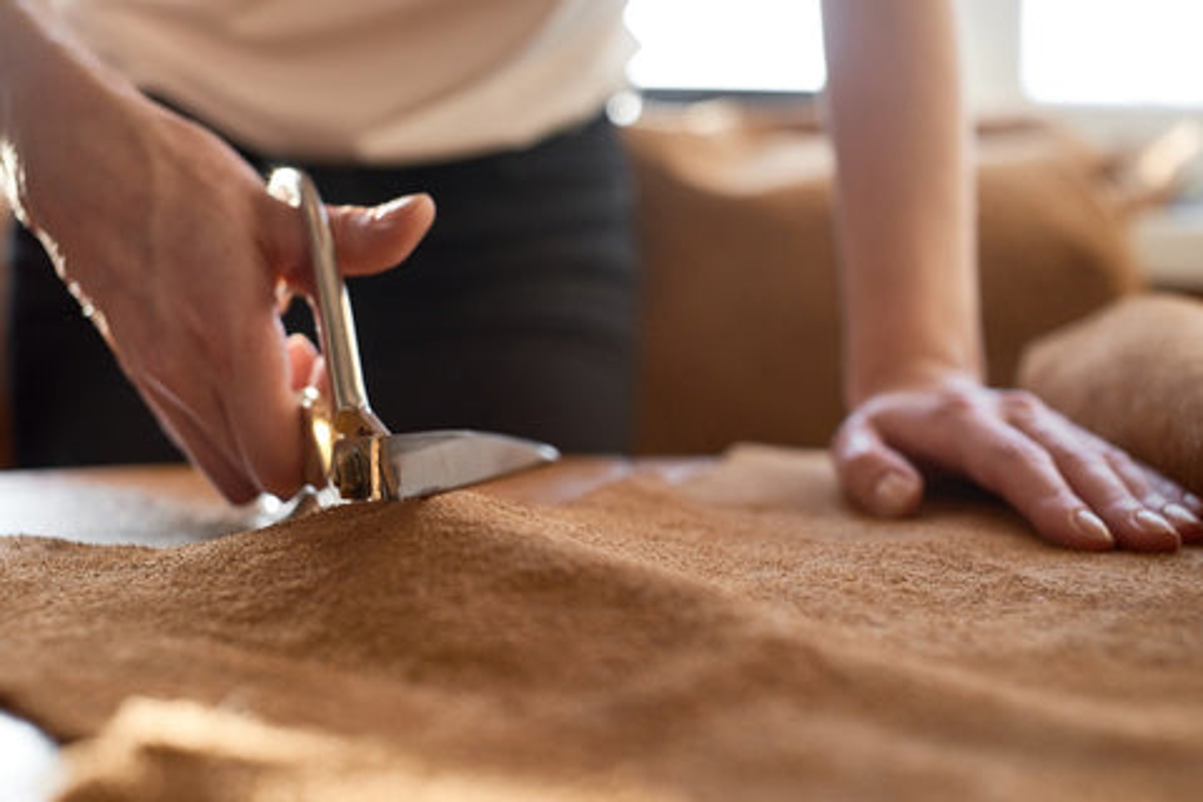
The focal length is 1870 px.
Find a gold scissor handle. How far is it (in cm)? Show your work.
Pixel: (342, 357)
Opposite edges: (302, 171), (357, 497)
Apparent size = √((357 - 302)² + (497 - 171)²) = 331 px
Actual size ≈ 12.8 cm
Distance from the camera = focal length × actual size / apparent size = 1870 × 12.8 / 331 = 72.3 cm
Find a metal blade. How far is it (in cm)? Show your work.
Pixel: (457, 459)
Opposite edges: (389, 464), (557, 452)
Apparent size = √((557 - 389)² + (464 - 452)²) = 168 px
Actual size ≈ 6.4 cm
Distance from the camera = focal length × actual size / apparent size = 1870 × 6.4 / 168 = 71.2 cm
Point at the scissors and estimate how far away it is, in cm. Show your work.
Pixel: (352, 414)
Opposite edges: (269, 179), (437, 492)
Apparent size = √((437 - 269)² + (492 - 179)²) = 355 px
Actual size ≈ 13.7 cm
Distance from the camera = focal length × actual size / apparent size = 1870 × 13.7 / 355 = 72.2 cm
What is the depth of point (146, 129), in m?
0.821
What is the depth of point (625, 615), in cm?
62.1
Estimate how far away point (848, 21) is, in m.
1.041
